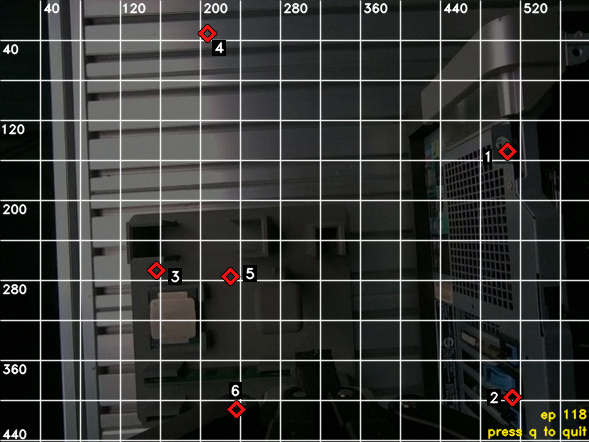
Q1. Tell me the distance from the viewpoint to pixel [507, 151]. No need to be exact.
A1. ~222 millimetres

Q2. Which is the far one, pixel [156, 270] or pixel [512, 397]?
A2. pixel [156, 270]

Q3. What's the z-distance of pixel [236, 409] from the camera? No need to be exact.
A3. ~101 millimetres

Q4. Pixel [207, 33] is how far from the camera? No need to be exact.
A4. ~378 millimetres

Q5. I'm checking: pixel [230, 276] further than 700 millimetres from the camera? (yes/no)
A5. no

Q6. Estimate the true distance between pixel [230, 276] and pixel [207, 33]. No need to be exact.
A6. ~253 millimetres

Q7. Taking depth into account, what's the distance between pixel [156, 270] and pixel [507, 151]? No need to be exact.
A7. ~315 millimetres

